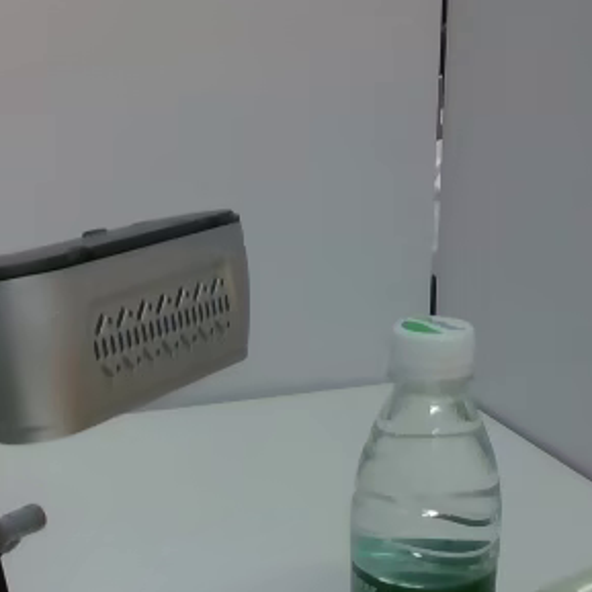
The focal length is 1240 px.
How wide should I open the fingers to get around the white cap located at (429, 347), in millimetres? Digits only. 30
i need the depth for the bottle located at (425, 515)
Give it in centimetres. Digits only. 47.0
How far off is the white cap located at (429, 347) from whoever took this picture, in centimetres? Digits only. 45.1
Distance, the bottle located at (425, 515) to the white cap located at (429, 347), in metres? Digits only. 0.065
